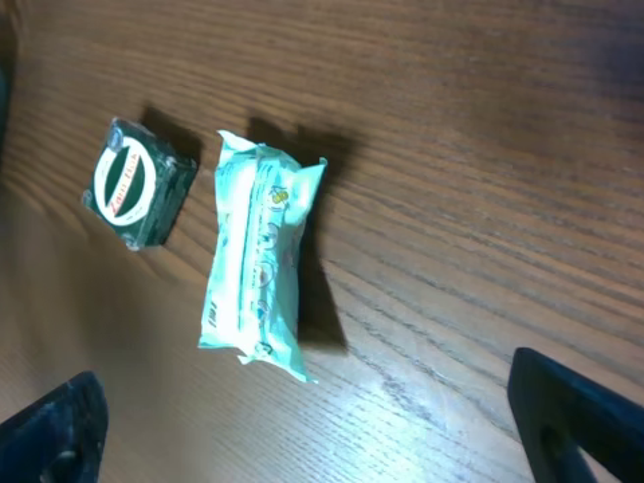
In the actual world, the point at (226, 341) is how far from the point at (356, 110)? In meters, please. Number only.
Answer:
0.137
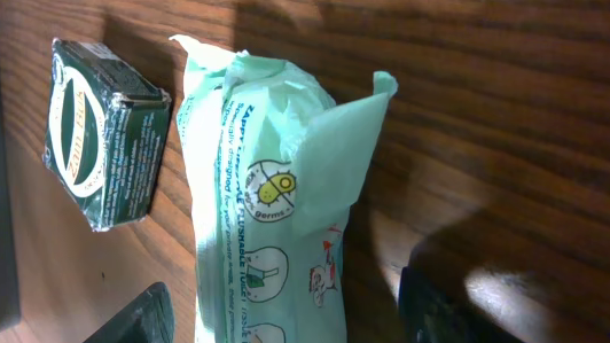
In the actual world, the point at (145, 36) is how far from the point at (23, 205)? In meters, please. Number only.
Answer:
0.227
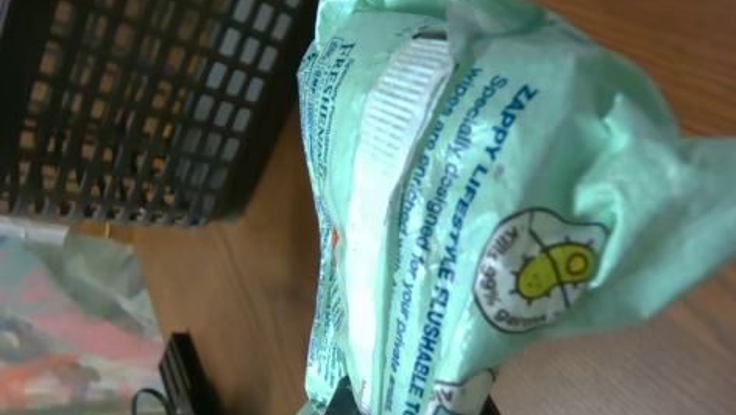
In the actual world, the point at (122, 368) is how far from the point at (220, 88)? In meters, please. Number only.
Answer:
0.823
